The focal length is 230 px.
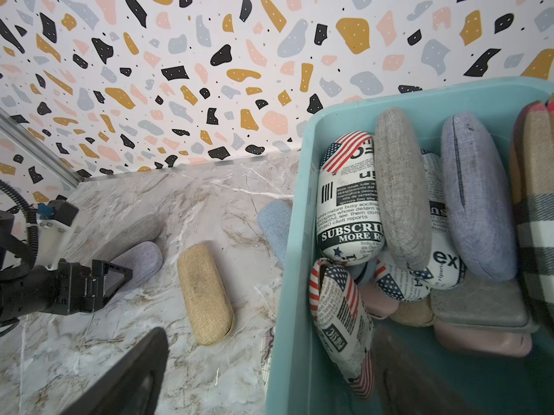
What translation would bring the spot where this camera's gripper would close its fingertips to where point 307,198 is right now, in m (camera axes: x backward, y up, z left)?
(-0.118, 0.058, -0.030)

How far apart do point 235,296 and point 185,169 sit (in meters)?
0.382

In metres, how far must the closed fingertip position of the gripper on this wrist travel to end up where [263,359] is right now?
0.209

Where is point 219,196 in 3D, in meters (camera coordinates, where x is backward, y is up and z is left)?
(-0.507, 0.022, 0.128)

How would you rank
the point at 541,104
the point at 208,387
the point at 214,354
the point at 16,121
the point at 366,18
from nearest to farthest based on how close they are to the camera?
the point at 541,104 < the point at 208,387 < the point at 214,354 < the point at 366,18 < the point at 16,121

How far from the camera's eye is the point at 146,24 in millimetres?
403

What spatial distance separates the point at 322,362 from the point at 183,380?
9.19 inches

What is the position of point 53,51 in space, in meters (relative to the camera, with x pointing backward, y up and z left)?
(-0.454, 0.295, 0.454)

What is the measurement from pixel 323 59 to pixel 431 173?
27.5 cm

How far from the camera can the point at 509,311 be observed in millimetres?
190

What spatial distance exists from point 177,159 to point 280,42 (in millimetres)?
399

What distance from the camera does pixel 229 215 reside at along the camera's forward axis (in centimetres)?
46.6

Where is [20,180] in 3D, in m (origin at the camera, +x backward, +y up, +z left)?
(-0.624, 0.070, 0.716)

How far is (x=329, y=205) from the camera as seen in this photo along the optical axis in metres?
0.224

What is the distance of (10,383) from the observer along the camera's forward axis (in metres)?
0.366

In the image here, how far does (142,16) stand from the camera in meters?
0.395

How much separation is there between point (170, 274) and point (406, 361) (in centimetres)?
42.0

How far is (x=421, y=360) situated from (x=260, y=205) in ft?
1.052

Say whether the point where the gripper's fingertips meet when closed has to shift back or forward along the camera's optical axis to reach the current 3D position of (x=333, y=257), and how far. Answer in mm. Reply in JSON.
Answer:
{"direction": "forward", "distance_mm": 103}

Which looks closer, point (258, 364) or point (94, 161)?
point (258, 364)

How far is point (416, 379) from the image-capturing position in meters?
0.069

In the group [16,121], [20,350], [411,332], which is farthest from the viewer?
[16,121]

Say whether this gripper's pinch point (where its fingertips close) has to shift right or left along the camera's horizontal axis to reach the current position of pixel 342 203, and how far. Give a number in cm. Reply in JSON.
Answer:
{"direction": "right", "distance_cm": 6.1}

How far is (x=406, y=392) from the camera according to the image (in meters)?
0.074

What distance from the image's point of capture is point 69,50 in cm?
45.0

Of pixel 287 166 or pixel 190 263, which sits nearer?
pixel 190 263

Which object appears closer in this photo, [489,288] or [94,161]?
[489,288]
